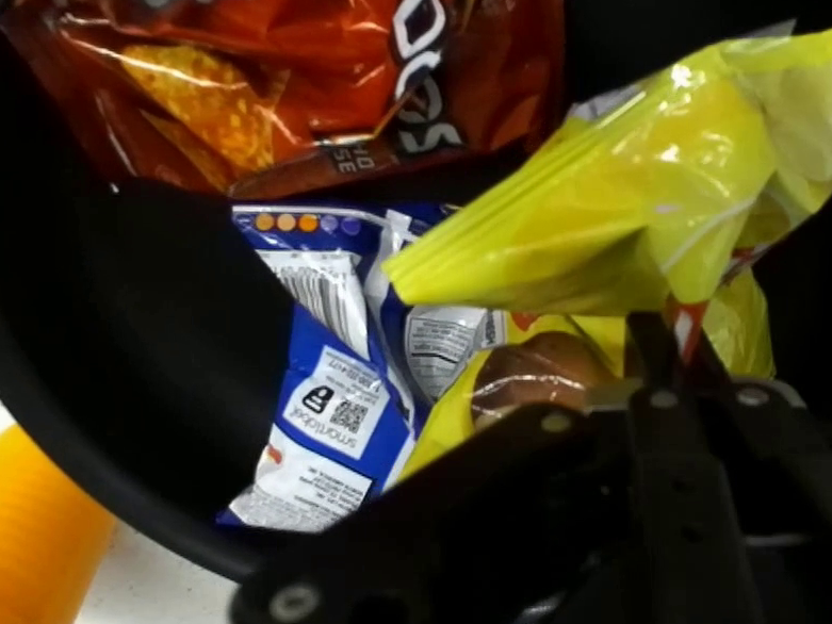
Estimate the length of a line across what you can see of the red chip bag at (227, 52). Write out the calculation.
Physical span ≈ 13.6 cm
Opposite edges: (20, 52), (561, 52)
Span in pixels = 561 - 20 = 541 px
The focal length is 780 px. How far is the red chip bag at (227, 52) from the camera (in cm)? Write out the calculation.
Distance from the camera = focal length * physical span / span in pixels = 780 * 13.6 / 541 = 19.6 cm
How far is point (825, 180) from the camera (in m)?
0.146
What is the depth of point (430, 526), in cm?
9.6
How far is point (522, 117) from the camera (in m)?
0.217
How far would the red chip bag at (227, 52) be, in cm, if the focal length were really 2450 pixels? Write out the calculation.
Distance from the camera = focal length * physical span / span in pixels = 2450 * 13.6 / 541 = 61.6 cm
